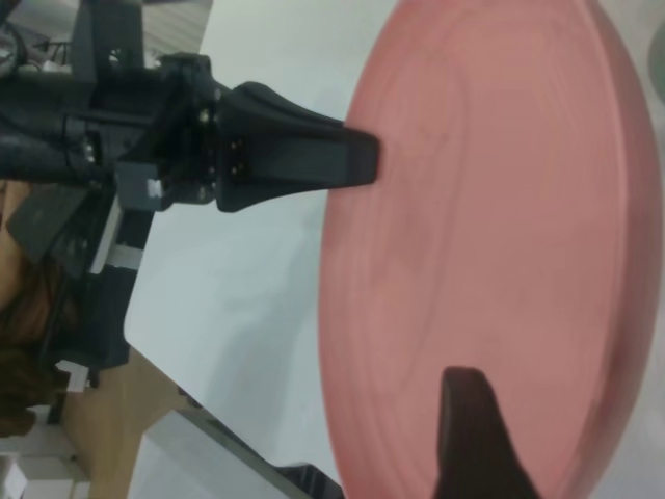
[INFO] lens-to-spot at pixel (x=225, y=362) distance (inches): 25.4
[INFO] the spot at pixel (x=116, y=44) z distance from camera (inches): 12.6
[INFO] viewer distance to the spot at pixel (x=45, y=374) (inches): 76.9
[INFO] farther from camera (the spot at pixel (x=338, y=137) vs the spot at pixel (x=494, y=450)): spot at pixel (x=338, y=137)
